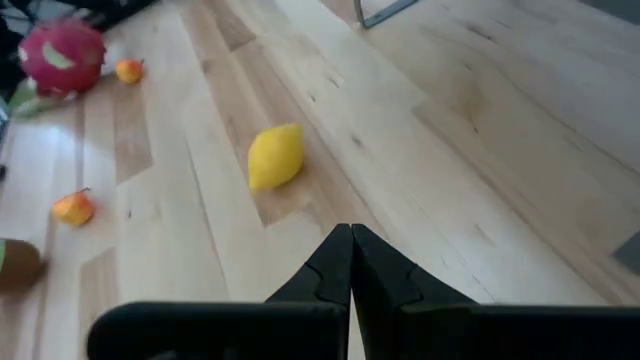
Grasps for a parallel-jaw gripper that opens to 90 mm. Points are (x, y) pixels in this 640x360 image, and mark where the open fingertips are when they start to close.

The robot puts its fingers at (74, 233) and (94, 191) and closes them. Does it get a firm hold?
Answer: Yes

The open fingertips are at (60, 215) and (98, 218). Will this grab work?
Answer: Yes

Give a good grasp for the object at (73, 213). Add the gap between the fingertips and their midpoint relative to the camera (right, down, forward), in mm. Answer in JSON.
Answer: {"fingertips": [[58, 231], [104, 196]], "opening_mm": 56, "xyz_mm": [-247, 33, 331]}

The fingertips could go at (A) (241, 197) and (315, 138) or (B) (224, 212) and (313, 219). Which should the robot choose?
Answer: A

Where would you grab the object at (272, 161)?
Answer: [[242, 166], [325, 167]]

